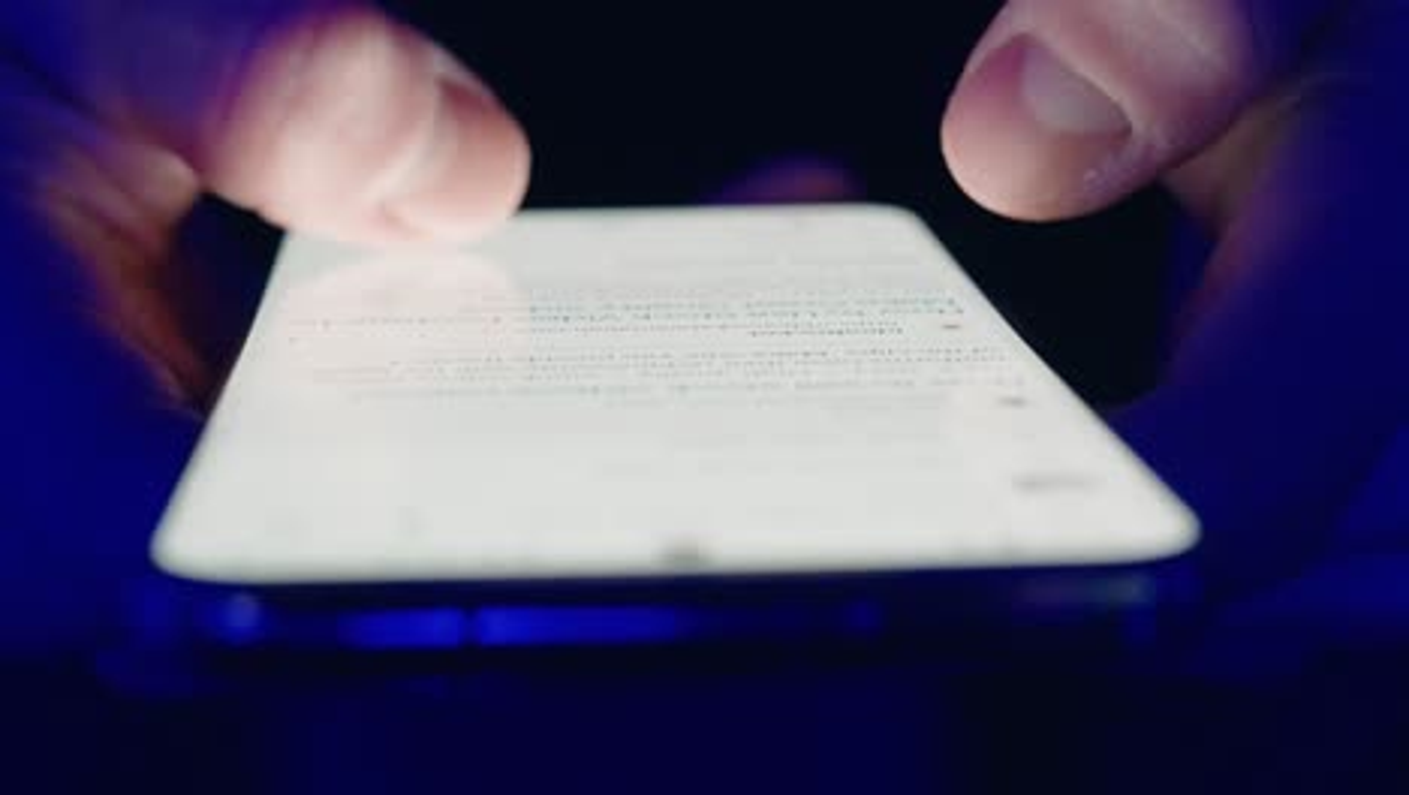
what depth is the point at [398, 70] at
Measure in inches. Roughly 8.2 in.
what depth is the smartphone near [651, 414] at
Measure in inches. Roughly 6.9 in.
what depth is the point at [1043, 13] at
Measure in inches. Roughly 7.9 in.
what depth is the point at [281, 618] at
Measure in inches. Roughly 6.0 in.
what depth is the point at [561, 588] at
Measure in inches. Roughly 6.1 in.
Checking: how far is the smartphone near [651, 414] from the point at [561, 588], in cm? Roughly 2.5 cm.
